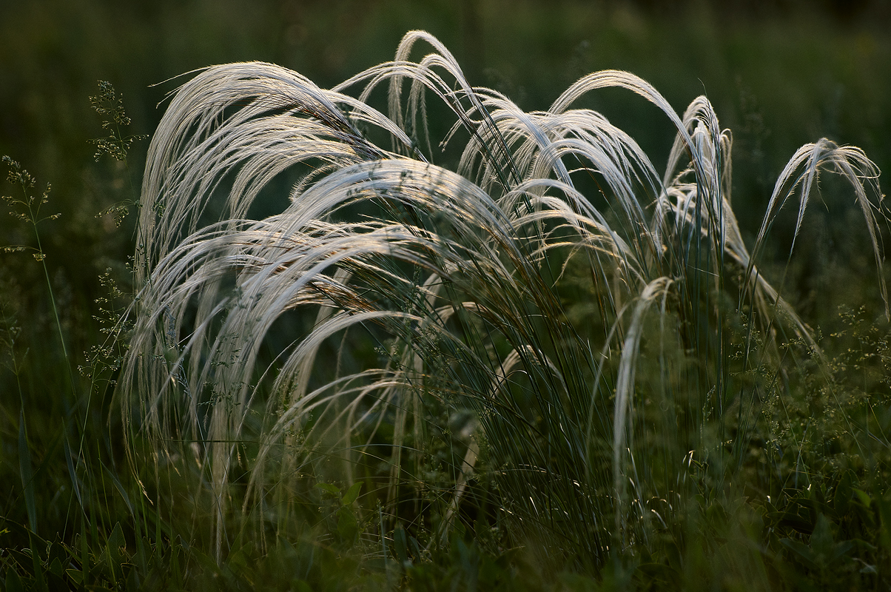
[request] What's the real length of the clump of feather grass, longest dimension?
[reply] It's 74.2 cm long.
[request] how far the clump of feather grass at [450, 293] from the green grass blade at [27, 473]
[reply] Just about 54.3 cm.
